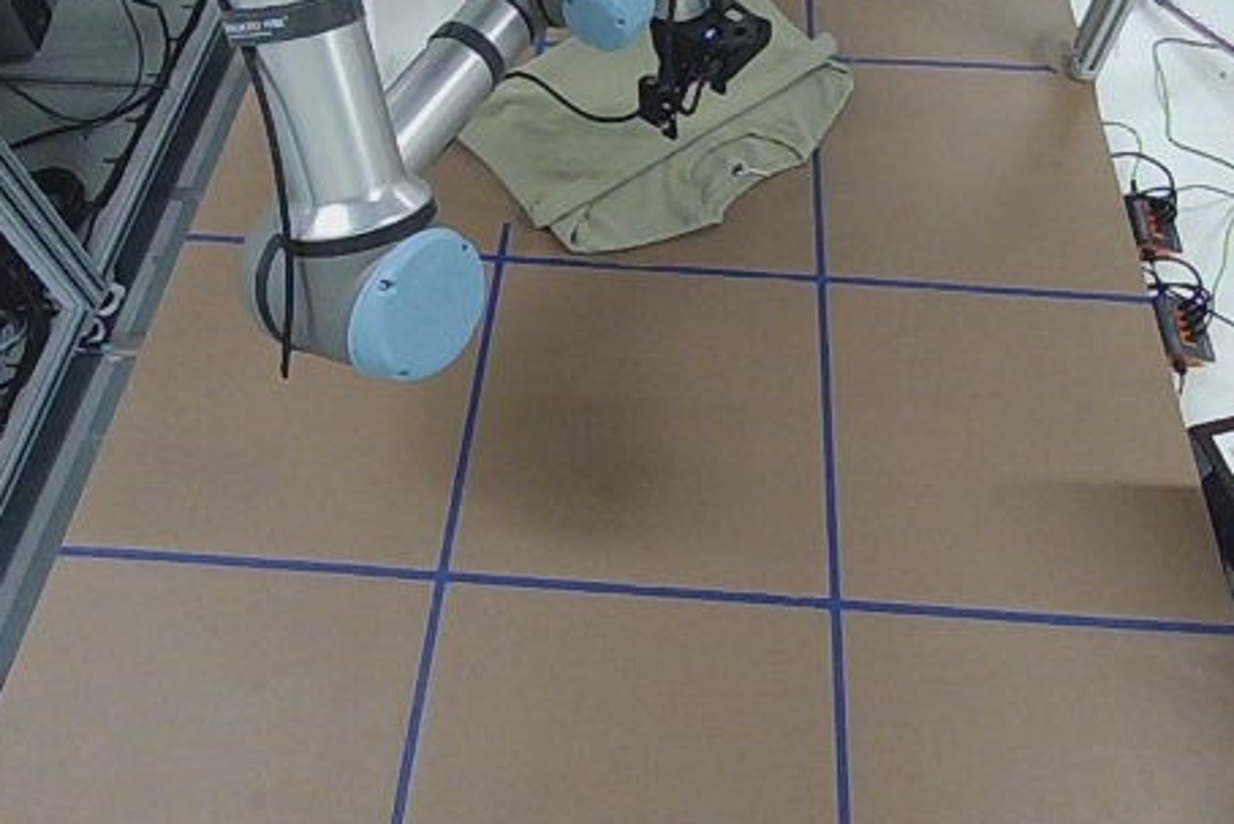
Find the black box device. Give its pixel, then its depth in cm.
(14, 6), 243.0 cm
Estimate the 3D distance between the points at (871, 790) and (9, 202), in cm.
174.5
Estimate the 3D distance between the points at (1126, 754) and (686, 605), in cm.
42.4
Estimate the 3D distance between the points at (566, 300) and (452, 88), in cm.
35.7
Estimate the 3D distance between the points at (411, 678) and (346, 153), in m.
0.536
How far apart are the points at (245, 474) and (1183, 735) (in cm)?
96.6
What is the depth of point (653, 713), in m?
0.947
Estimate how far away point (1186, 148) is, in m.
1.500
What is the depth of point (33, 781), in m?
0.911
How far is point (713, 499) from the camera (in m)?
1.067
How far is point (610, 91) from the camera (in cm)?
140.5
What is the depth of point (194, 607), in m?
1.002
